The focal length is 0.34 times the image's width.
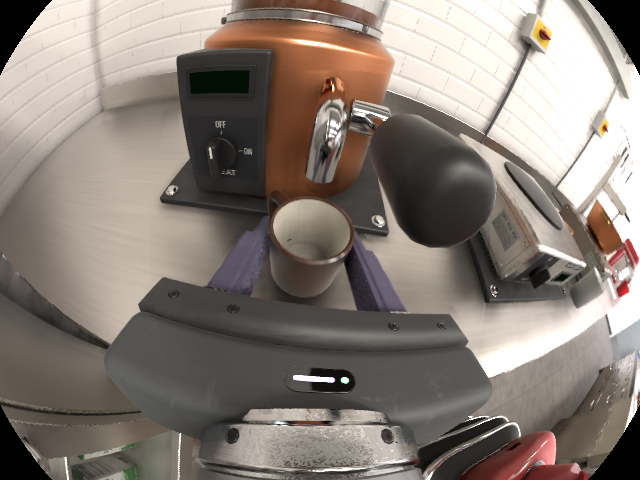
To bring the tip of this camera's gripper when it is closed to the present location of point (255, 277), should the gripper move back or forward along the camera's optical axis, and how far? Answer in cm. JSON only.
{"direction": "back", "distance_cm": 7.4}

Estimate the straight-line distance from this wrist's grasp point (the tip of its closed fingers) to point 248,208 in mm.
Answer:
95

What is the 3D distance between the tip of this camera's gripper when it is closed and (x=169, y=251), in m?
0.165

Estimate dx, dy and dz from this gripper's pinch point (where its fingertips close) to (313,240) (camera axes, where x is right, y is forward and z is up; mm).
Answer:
(4, 18, -6)

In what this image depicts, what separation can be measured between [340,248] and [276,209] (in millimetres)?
66

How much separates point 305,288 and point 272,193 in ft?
0.302

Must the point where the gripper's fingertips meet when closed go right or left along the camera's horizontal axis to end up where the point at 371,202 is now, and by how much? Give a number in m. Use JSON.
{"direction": "right", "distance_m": 0.085}

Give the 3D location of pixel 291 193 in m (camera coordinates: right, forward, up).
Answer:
(-0.035, 0.260, 0.057)

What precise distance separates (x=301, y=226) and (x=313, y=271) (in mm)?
67

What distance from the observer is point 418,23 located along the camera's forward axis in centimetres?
32.8

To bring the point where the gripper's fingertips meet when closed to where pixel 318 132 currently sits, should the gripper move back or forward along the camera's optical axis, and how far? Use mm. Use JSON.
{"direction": "back", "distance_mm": 99}

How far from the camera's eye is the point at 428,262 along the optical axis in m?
0.271

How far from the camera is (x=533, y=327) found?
22.9cm

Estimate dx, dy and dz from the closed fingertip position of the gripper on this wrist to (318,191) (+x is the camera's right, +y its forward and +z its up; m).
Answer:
(0.009, 0.063, 0.056)

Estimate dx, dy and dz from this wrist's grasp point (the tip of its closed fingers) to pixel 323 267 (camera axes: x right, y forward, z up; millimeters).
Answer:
(14, -56, -25)

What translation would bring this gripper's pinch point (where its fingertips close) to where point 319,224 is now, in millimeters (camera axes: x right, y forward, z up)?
(11, -1, 9)

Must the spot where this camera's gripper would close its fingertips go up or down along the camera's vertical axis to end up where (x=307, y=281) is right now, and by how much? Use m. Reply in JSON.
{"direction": "down", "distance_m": 0.038}

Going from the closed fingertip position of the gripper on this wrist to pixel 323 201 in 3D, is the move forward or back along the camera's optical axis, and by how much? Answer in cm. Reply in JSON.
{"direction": "back", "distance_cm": 2.3}

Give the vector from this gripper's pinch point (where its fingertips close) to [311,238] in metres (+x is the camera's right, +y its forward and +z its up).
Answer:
(0.002, 0.017, -0.004)

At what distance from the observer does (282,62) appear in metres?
0.139
